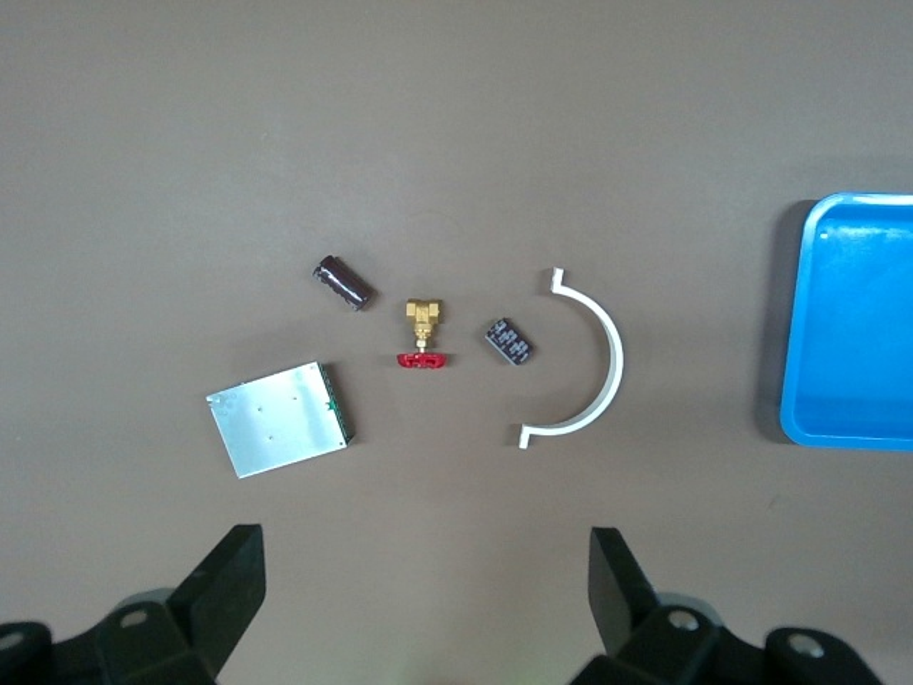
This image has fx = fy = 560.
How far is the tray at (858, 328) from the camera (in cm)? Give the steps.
Real size ≈ 26.0 cm
Opposite edges: (845, 194), (845, 445)
Size in pixels = 445 − 194 = 251 px
Distance from the camera = focal length × real size ÷ size in pixels = 560 × 26.0 ÷ 251 = 58.0 cm
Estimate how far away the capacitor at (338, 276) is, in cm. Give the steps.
Real size ≈ 6.5 cm
Opposite edges: (321, 262), (368, 302)
Size in pixels = √((368 − 321)² + (302 − 262)²) = 62 px
Distance from the camera = focal length × real size ÷ size in pixels = 560 × 6.5 ÷ 62 = 58.7 cm
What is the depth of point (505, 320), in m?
0.59
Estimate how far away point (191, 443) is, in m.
0.64
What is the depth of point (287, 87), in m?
0.58
